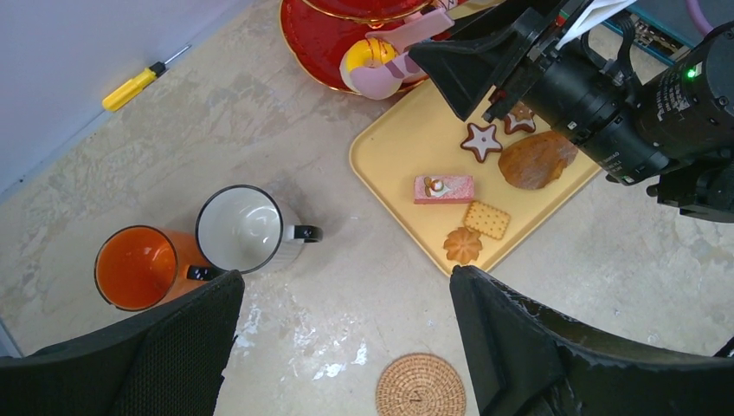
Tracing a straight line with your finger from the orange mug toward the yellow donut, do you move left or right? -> Right.
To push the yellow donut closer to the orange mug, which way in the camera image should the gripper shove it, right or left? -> Left.
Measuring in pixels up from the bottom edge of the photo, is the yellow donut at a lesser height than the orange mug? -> No.
